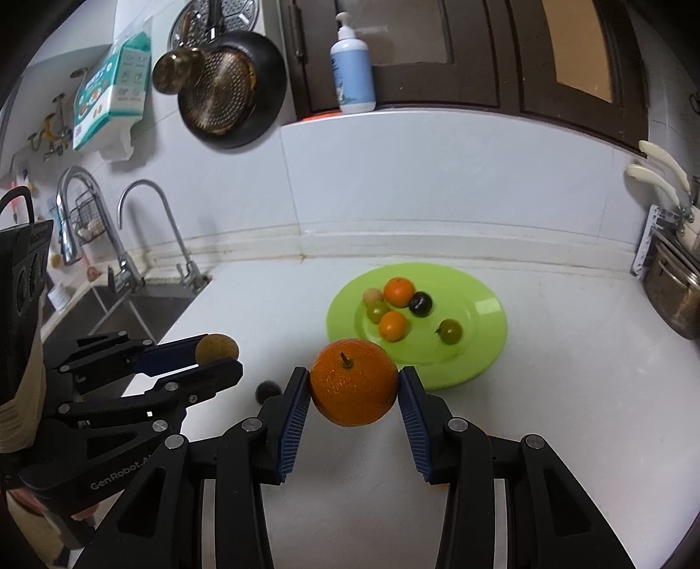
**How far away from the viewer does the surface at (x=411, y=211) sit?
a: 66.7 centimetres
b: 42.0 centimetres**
b: 42.0 centimetres

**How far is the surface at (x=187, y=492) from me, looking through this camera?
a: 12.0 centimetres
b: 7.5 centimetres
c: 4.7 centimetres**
c: 4.7 centimetres

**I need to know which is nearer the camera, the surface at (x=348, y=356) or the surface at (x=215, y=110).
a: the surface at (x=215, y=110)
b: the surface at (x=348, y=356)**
b: the surface at (x=348, y=356)

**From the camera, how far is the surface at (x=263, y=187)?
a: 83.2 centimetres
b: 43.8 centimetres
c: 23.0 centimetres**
b: 43.8 centimetres

